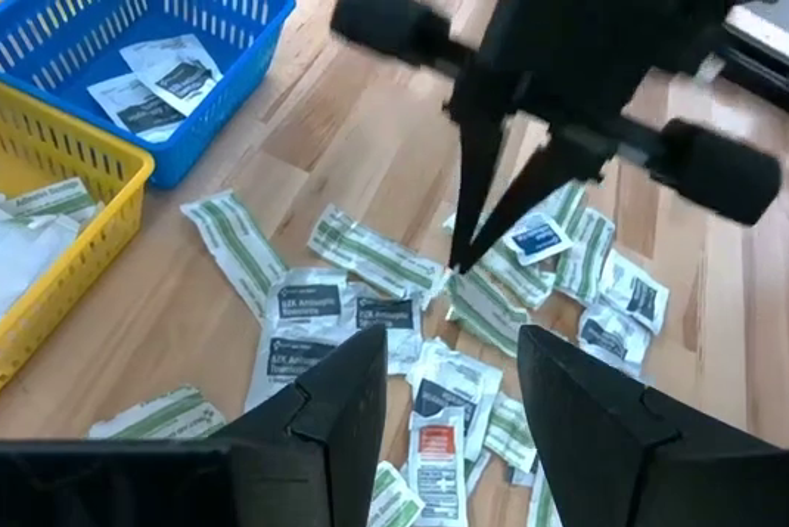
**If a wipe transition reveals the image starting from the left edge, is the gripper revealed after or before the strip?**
After

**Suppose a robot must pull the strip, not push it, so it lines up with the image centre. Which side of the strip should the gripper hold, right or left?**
Right

